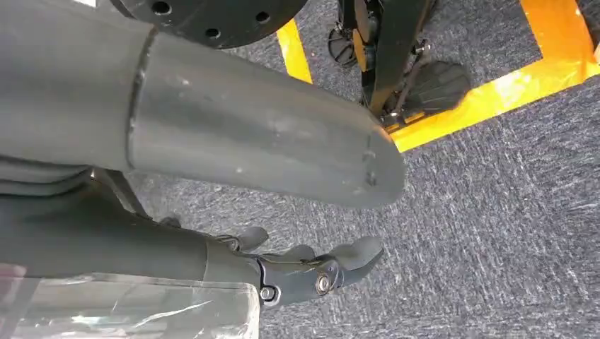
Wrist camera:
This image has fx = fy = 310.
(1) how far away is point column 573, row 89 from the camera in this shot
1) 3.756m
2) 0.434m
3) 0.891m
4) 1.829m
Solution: 2
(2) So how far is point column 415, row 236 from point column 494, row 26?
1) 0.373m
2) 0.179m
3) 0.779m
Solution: 1
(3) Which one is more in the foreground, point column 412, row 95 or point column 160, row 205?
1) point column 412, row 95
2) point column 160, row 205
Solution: 1
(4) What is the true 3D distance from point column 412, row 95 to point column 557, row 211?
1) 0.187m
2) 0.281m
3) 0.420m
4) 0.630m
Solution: 2
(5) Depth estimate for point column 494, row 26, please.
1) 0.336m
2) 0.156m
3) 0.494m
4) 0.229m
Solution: 3
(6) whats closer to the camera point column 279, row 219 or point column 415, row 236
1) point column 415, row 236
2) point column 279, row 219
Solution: 1
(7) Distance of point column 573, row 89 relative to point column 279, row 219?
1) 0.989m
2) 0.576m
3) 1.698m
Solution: 2
